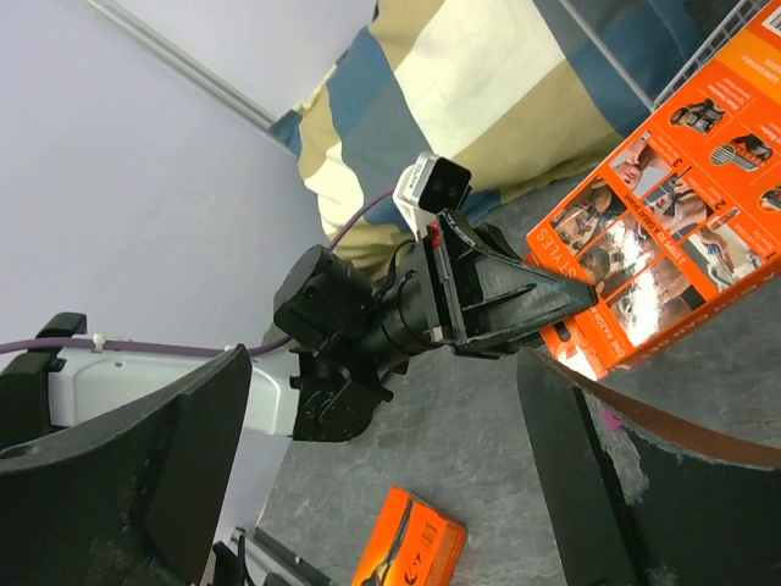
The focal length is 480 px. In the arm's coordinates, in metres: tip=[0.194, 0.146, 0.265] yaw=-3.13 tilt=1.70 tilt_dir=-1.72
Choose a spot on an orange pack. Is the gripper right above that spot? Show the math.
Orange pack: pixel (671, 226)
Spot straight below the gripper: (766, 573)
Error right in the image: about 0.081 m (as if seen from straight overhead; perspective puts the point's pixel left of the landing spot)
Error up in the image: about 0.101 m
Image right, in the arm's axes = (cos(yaw), sin(yaw)) = (cos(-3.13), sin(-3.13)) = (-1.000, -0.012)
Image up, in the arm's axes = (-sin(yaw), cos(yaw)) = (0.012, -1.000)
Move = error right * image right + error up * image up = 0.081 * (-1.000, -0.012) + 0.101 * (0.012, -1.000) = (-0.080, -0.102) m
Goal = tip + move = (0.194, 0.146) + (-0.080, -0.102) = (0.114, 0.044) m
Distance to move = sqrt((-0.080)^2 + (-0.102)^2) = 0.130 m
Lined up (within 0.02 m)? 0.130 >= 0.02, so no
